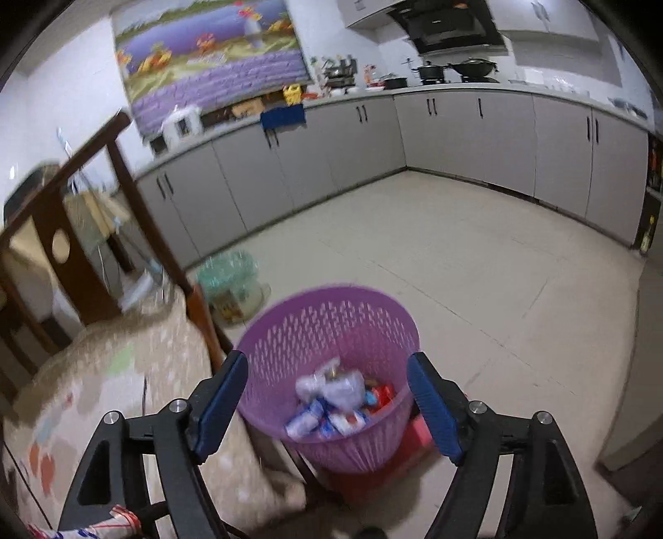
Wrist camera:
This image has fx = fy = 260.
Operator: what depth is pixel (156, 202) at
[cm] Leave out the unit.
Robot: 124
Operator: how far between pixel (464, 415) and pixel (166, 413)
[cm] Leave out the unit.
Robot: 10
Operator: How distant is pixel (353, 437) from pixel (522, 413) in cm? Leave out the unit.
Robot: 58
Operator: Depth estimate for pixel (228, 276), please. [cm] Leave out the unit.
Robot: 91
